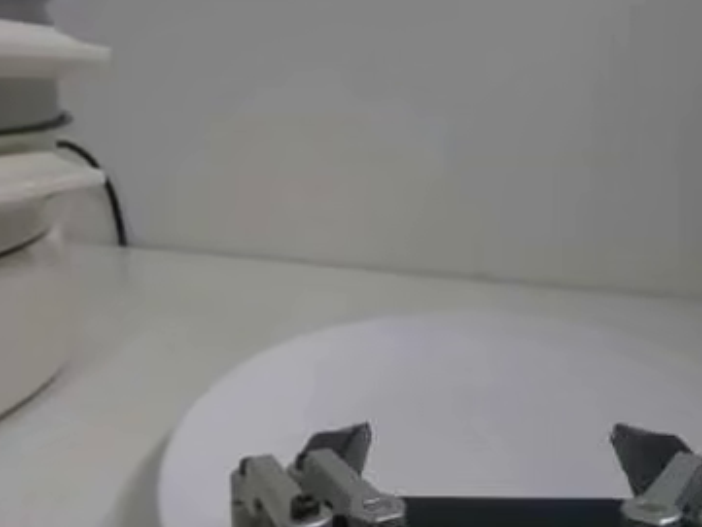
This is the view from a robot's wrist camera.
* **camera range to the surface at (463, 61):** 0.564m
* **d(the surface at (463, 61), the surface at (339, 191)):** 0.165m
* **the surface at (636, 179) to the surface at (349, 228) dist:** 0.275m
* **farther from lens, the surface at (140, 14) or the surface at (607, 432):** the surface at (140, 14)
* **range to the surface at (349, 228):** 0.632m
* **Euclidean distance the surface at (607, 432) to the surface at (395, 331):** 0.147m
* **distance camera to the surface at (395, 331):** 0.417m
